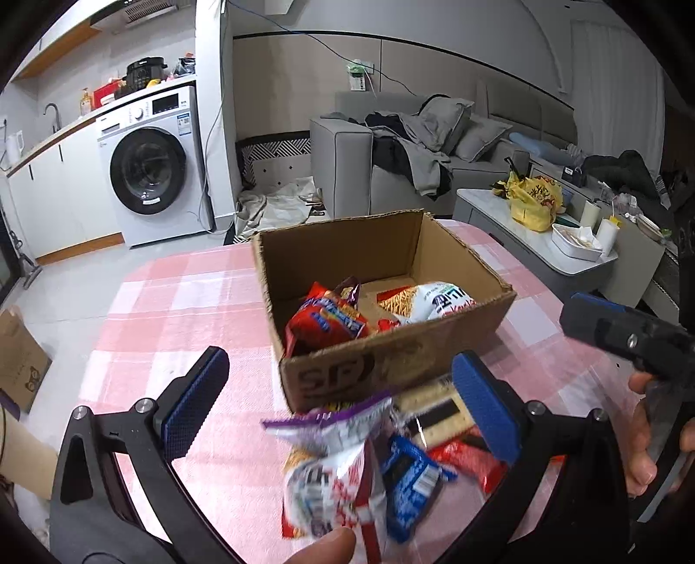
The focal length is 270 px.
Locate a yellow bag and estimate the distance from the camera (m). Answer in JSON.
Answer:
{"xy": [534, 200], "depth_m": 0.924}

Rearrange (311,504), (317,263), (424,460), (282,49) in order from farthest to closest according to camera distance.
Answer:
1. (282,49)
2. (317,263)
3. (424,460)
4. (311,504)

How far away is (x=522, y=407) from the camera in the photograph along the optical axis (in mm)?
75

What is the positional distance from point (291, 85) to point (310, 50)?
36.3 centimetres

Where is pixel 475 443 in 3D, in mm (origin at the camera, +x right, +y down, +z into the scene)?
(134, 174, 213)

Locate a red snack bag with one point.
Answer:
(326, 321)

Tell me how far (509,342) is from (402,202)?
1315mm

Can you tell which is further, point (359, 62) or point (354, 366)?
point (359, 62)

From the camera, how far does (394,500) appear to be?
16.7 cm

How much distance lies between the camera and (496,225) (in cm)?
102.8

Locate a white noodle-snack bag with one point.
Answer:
(430, 302)

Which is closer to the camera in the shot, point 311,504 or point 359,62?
point 311,504

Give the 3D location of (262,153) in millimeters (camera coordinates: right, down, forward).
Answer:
(-704, -1026, 2087)

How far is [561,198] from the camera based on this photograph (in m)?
1.060

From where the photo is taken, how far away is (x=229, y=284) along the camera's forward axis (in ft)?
1.382

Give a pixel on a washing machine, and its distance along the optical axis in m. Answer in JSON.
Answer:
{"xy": [152, 165], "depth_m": 1.281}

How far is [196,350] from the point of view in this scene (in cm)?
31.1

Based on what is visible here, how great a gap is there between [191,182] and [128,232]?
2.162 feet

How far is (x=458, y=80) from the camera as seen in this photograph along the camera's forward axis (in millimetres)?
2107

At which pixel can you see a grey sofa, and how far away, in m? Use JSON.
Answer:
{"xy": [343, 166], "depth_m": 1.353}

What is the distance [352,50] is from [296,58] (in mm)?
499

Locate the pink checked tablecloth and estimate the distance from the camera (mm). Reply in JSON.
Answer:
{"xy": [183, 313], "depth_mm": 363}

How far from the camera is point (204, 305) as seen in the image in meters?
0.380
